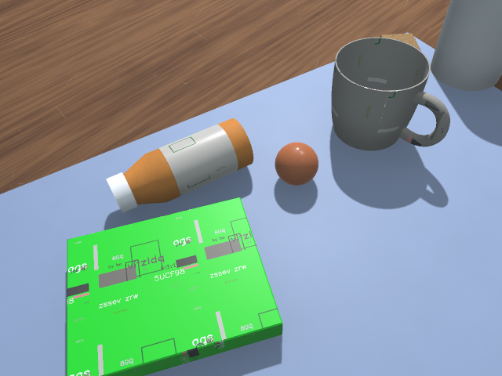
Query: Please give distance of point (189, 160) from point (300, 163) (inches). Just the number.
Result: 3
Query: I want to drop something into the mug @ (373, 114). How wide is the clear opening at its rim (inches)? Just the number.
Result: 3
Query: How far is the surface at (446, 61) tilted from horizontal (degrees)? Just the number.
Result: 88
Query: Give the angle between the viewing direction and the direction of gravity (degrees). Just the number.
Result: 39
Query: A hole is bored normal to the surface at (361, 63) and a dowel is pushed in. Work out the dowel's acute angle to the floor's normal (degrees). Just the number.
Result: 88
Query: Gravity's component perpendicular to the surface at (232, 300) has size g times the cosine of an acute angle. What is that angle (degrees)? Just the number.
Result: 0
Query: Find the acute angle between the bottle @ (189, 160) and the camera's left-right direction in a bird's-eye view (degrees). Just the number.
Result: 30
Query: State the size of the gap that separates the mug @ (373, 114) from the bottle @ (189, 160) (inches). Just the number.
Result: 3
